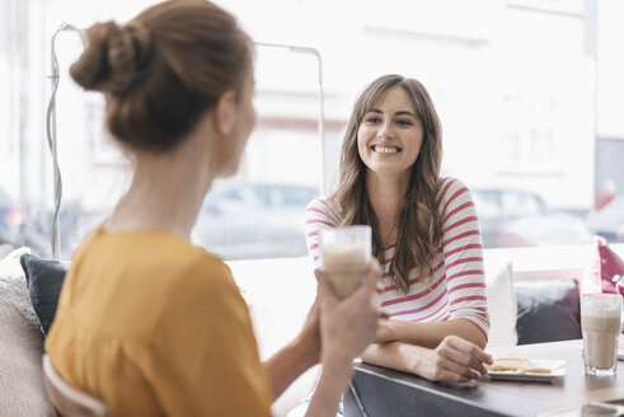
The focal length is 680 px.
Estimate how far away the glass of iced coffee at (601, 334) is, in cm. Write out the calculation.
Endpoints: (601, 293), (601, 376)
Real span ≈ 17.8 cm
Span in the image = 376 - 293 = 83 px
Depth = focal length · real span / span in the image = 680 · 17.8 / 83 = 145.8 cm
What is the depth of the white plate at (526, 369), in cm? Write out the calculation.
Endpoints: (487, 367), (565, 371)
Real span ≈ 15.8 cm
Span in the image = √((565 - 487)² + (371 - 367)²) = 78 px
Depth = focal length · real span / span in the image = 680 · 15.8 / 78 = 137.7 cm
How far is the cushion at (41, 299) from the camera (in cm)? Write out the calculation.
Endpoints: (66, 261), (44, 336)
Real span ≈ 22.3 cm
Span in the image = √((66 - 44)² + (336 - 261)²) = 78 px
Depth = focal length · real span / span in the image = 680 · 22.3 / 78 = 194.4 cm
